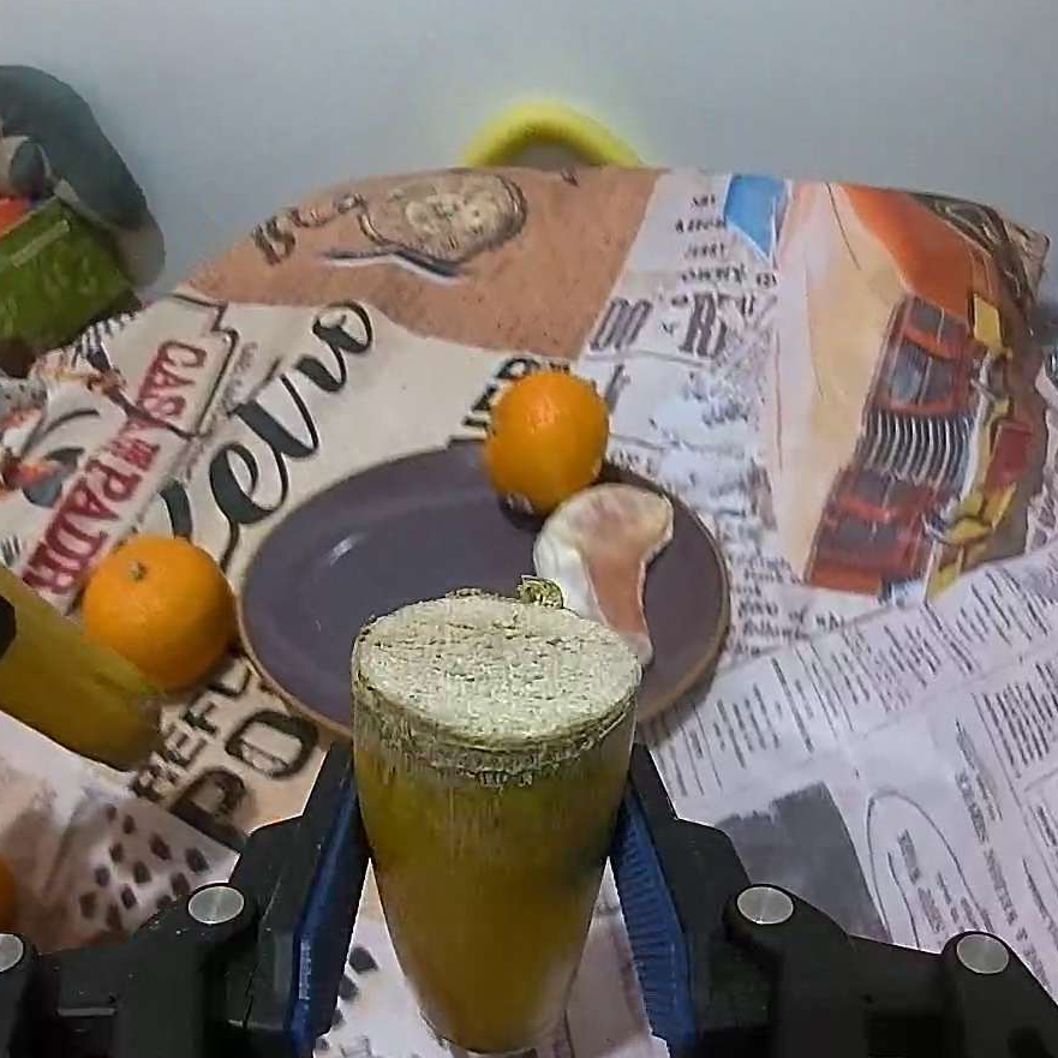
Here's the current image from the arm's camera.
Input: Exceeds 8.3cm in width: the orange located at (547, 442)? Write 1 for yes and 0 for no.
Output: 0
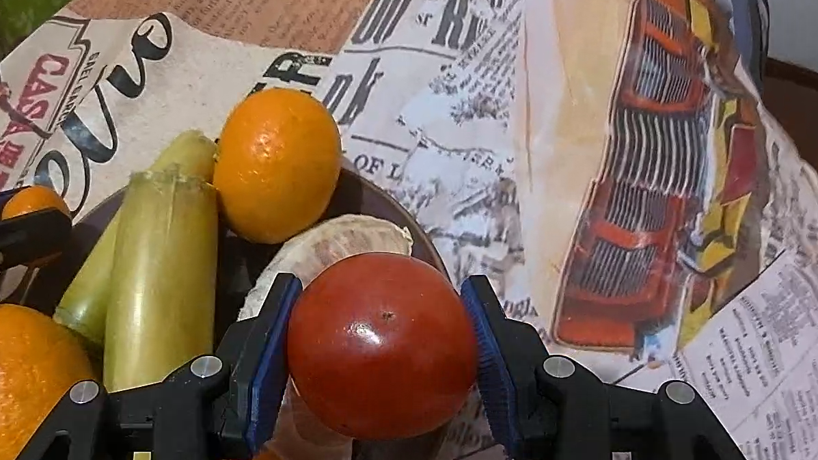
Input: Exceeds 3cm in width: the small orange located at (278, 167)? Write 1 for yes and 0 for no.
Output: 1
